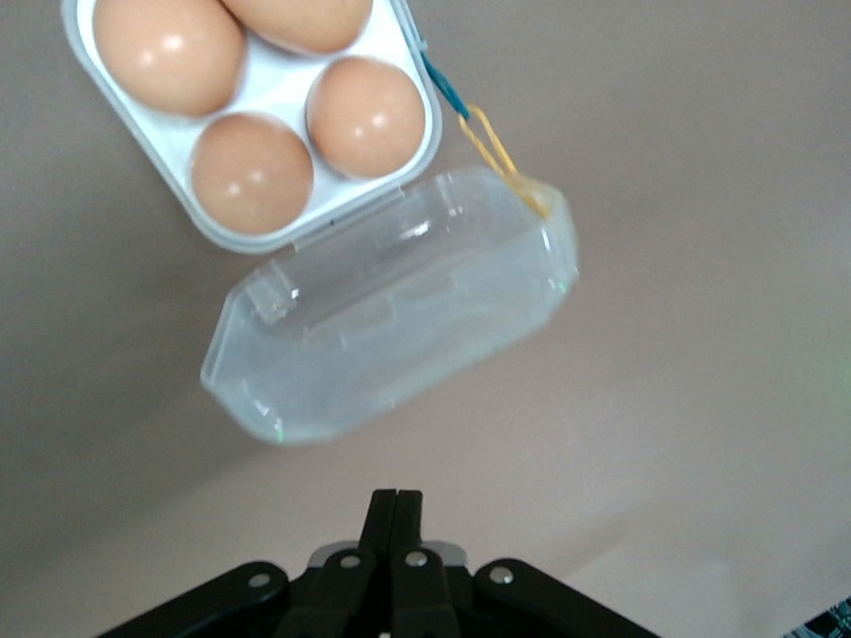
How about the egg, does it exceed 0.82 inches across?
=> yes
